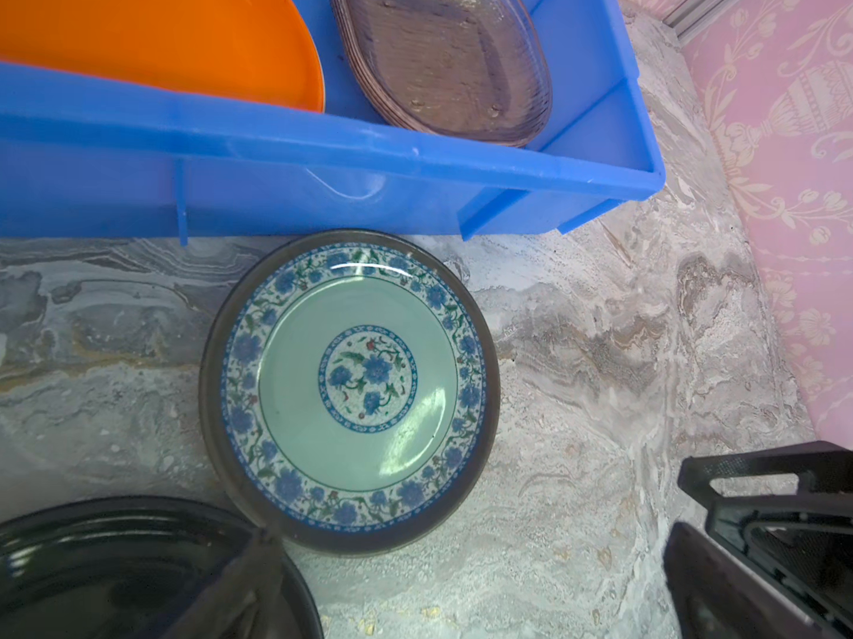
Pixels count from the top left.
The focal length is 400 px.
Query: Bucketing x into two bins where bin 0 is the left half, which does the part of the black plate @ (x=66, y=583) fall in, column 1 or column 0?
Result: Column 0.
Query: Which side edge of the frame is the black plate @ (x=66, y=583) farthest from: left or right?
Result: Right.
